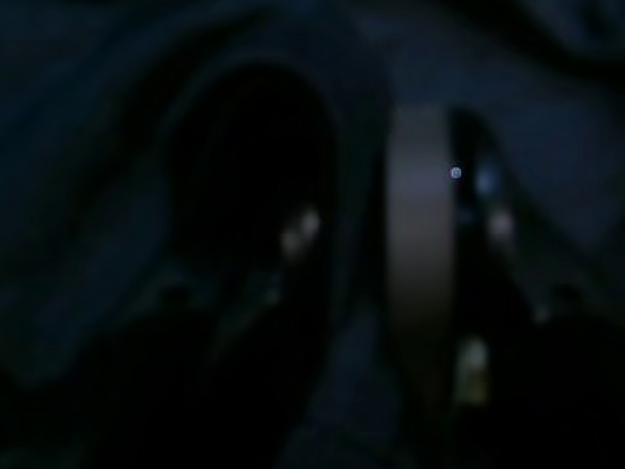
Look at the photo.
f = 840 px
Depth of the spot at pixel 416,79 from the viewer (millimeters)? That's 187 mm.
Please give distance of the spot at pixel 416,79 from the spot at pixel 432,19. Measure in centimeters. Roughly 1.5 cm.
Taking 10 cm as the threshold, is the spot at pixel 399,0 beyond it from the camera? yep
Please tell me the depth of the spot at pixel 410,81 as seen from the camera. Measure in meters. Around 0.187 m.
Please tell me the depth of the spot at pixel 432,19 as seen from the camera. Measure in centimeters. That's 18.8 cm.
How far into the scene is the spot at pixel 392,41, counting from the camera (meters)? Estimated at 0.187 m.
